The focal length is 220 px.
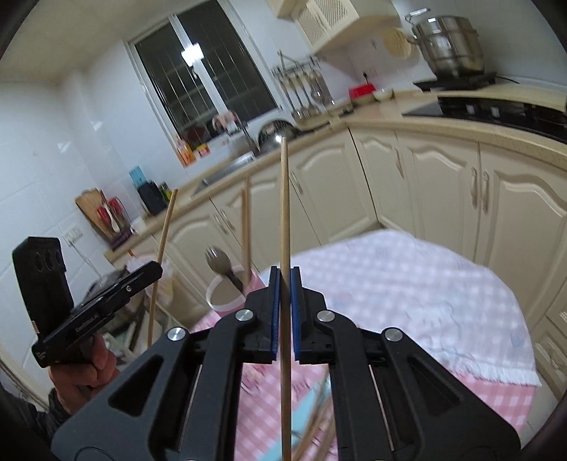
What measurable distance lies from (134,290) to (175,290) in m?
1.34

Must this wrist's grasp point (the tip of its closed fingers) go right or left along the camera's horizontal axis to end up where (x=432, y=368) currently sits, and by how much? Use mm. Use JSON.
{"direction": "right", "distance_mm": 45}

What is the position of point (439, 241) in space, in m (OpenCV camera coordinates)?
(0.698, 0.104, 0.811)

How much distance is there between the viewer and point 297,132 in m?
1.22

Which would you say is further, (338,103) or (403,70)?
(338,103)

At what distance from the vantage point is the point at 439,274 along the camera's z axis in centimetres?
25.4

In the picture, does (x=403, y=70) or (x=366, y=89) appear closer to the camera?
(x=403, y=70)

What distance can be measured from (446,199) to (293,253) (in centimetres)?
94.6

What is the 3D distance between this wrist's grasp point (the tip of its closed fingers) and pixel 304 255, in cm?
32.4

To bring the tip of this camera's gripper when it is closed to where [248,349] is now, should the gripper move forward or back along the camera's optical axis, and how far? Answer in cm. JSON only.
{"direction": "back", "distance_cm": 6.4}

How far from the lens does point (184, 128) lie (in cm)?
152.9

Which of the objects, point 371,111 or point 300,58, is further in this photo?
point 300,58

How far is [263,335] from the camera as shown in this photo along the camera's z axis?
72mm

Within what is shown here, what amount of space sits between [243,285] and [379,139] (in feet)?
3.00

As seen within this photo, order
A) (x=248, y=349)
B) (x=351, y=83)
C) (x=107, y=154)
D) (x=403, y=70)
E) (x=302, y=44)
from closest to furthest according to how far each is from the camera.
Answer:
1. (x=248, y=349)
2. (x=403, y=70)
3. (x=107, y=154)
4. (x=302, y=44)
5. (x=351, y=83)

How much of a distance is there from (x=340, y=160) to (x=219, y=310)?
1.12 m

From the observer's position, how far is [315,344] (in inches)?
2.66

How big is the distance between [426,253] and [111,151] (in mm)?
1939

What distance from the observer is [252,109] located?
5.220ft

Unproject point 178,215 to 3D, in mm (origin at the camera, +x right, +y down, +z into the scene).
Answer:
(-594, -17, 1113)

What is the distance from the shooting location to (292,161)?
3.756 feet

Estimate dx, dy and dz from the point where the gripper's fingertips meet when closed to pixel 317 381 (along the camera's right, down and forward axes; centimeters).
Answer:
(3.9, 16.8, 8.8)

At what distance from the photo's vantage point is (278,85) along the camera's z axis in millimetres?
1486

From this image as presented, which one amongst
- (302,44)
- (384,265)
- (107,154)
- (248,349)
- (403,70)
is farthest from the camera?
(302,44)

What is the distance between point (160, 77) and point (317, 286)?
6.272 feet

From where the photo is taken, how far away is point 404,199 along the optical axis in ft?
3.15

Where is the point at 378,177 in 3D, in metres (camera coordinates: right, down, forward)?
(0.515, -0.225, 1.123)
